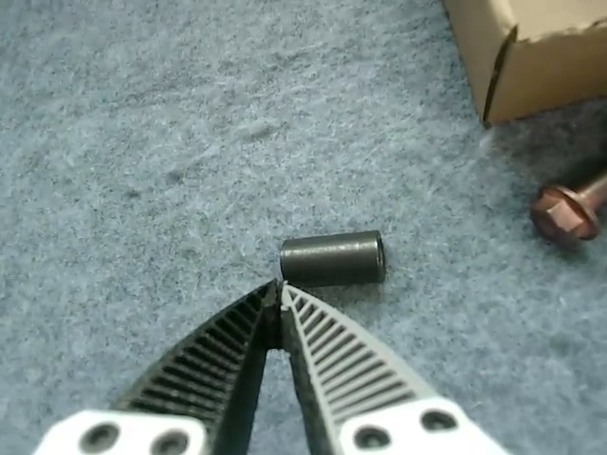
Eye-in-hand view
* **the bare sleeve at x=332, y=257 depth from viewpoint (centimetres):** 14
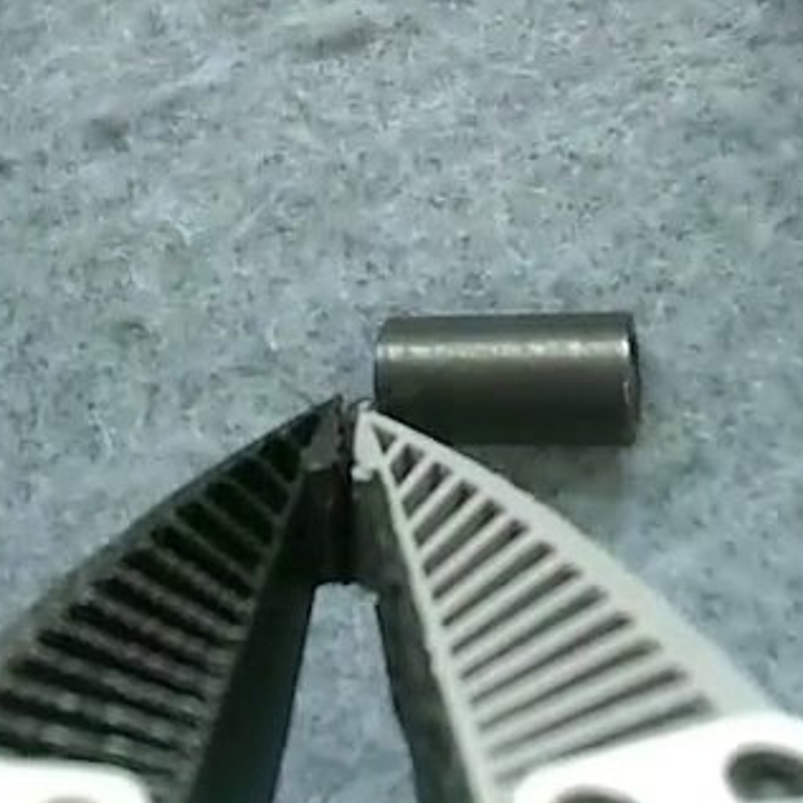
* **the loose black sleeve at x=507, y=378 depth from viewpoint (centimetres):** 15
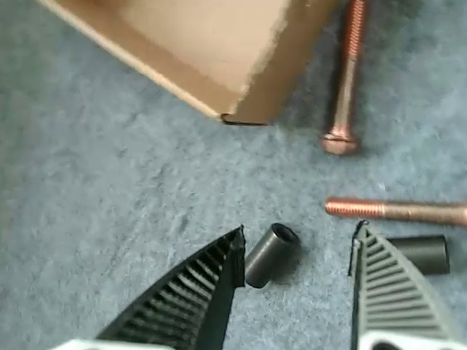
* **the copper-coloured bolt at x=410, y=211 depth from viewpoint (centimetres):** 17
